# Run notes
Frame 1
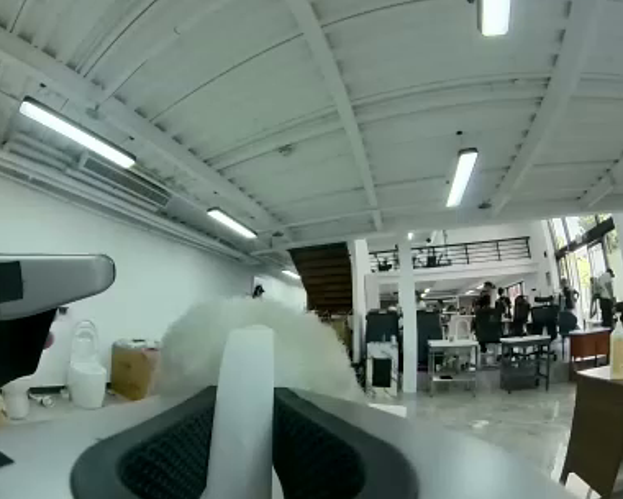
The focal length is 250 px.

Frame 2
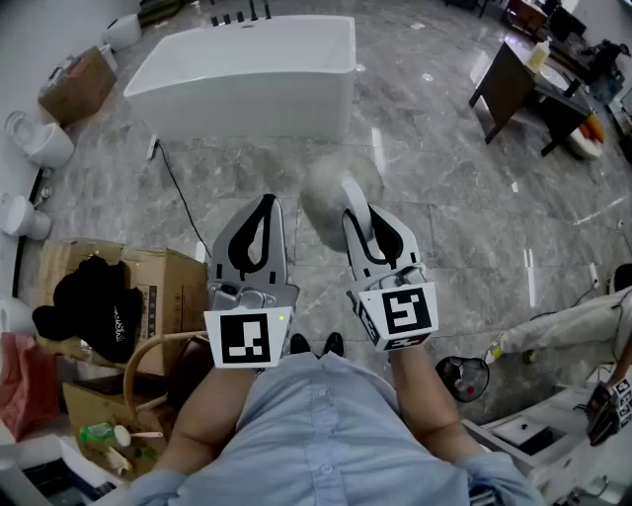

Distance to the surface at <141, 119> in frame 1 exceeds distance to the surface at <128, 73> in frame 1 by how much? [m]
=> Behind the surface at <128, 73> in frame 1, at a greater camera distance, sits the surface at <141, 119> in frame 1, by 0.61 m.
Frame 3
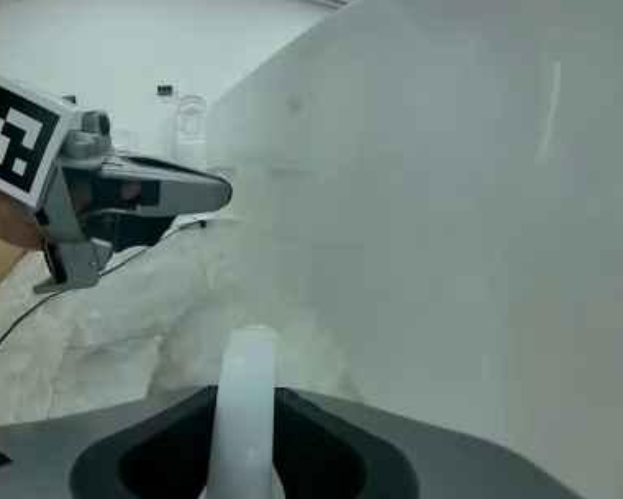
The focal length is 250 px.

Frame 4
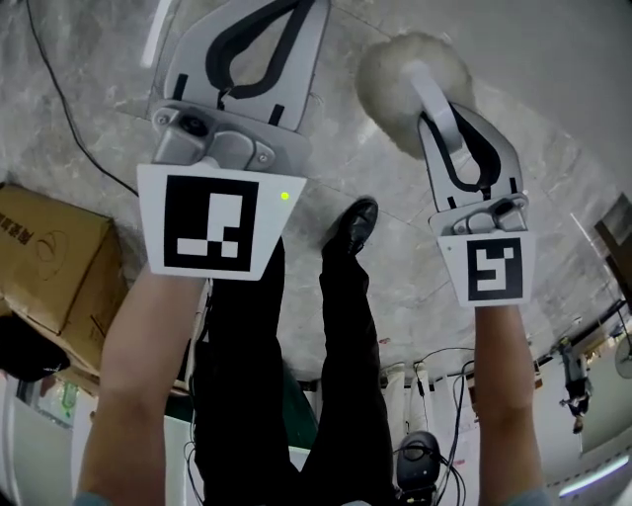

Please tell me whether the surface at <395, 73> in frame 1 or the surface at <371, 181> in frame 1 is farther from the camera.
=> For the surface at <395, 73> in frame 1 versus the surface at <371, 181> in frame 1, the deeper object is the surface at <371, 181> in frame 1.
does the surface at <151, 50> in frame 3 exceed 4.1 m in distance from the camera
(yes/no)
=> No.
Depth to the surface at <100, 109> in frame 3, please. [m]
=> The range from the camera to the surface at <100, 109> in frame 3 is 1.99 m.
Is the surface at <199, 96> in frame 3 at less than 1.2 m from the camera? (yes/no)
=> No.
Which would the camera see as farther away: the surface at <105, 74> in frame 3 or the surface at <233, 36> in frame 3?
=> Of the surface at <105, 74> in frame 3 and the surface at <233, 36> in frame 3, the more distant from the viewpoint is the surface at <233, 36> in frame 3.
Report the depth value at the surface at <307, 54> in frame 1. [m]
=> The estimated depth of the surface at <307, 54> in frame 1 from the camera is 1.53 m.
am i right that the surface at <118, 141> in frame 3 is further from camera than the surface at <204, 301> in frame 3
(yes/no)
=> Yes.
